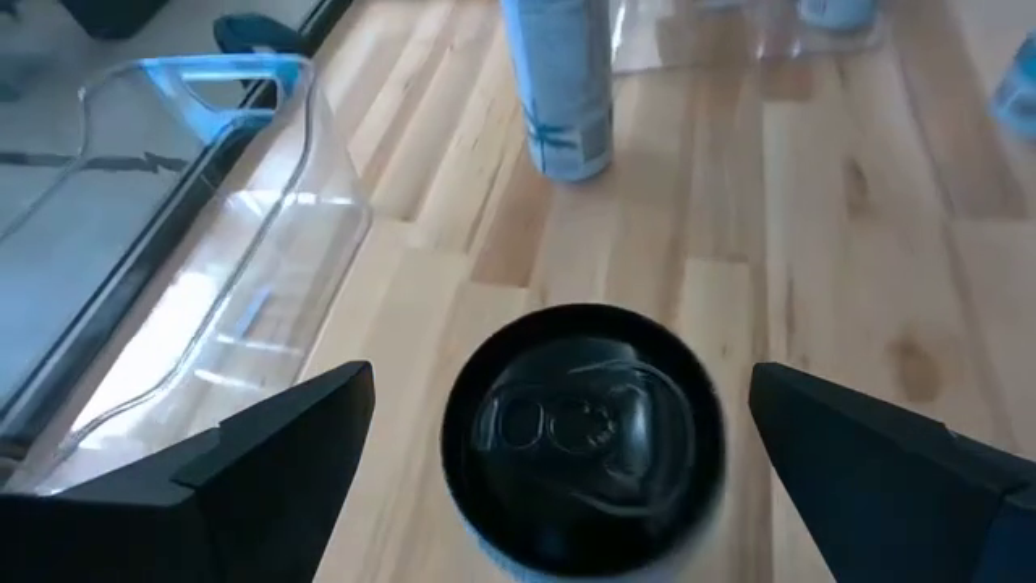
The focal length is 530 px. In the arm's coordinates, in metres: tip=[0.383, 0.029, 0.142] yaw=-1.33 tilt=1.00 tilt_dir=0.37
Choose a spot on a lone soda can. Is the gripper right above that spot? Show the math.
Lone soda can: pixel (585, 425)
Where the gripper would land: (569, 387)
Gap right in the image ~ 0.003 m
Gap up in the image ~ -0.010 m
Image right, in the arm's axes = (cos(yaw), sin(yaw)) = (cos(-1.33), sin(-1.33)) = (0.238, -0.971)
Image up, in the arm's axes = (-sin(yaw), cos(yaw)) = (0.971, 0.238)
Move = gap right * image right + gap up * image up = 0.003 * (0.238, -0.971) + (-0.010) * (0.971, 0.238) = (-0.009, -0.005) m
Target = tip + move = (0.383, 0.029) + (-0.009, -0.005) = (0.374, 0.024) m
Distance to move = sqrt((-0.009)**2 + (-0.005)**2) = 0.010 m
Lined up (within 0.02 m)? 0.010 < 0.02, so yes
